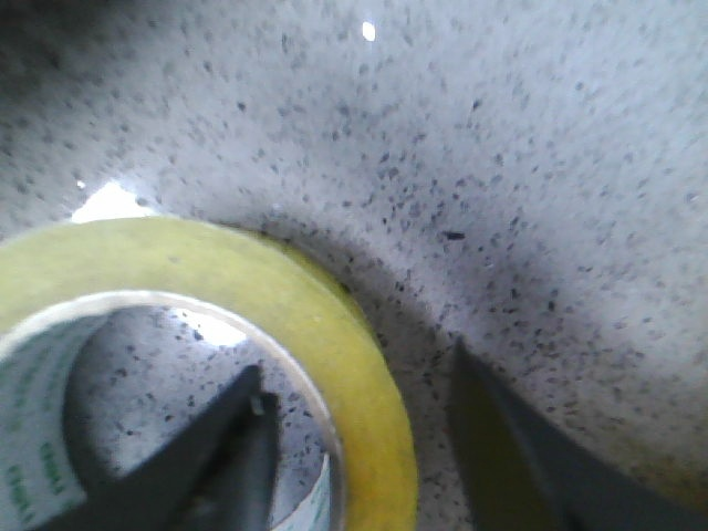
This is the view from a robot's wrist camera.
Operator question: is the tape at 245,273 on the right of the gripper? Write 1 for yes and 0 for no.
0
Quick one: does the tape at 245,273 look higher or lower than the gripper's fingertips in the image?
higher
